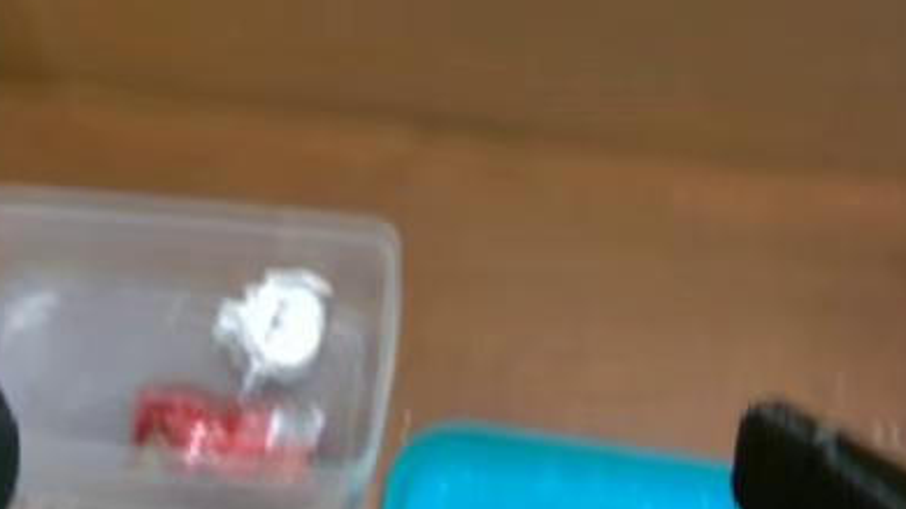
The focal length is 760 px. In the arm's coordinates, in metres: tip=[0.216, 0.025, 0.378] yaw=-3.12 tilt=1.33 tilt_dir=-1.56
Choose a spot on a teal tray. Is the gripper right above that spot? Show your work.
Teal tray: at (512, 503)
Where the gripper would land: below the image
Error right in the image ≈ 0.101 m
Error up in the image ≈ 0.176 m
Image right, in the arm's axes = (cos(yaw), sin(yaw)) = (cos(-3.12), sin(-3.12)) = (-1.000, -0.022)
Image up, in the arm's axes = (-sin(yaw), cos(yaw)) = (0.022, -1.000)
Move = error right × image right + error up × image up = 0.101 × (-1.000, -0.022) + 0.176 × (0.022, -1.000) = (-0.097, -0.178) m
Target = tip + move = (0.216, 0.025) + (-0.097, -0.178) = (0.119, -0.153) m
Distance to move = √((-0.097)² + (-0.178)²) = 0.203 m
Lined up (within 0.02 m)? 0.203 ≥ 0.02, so no
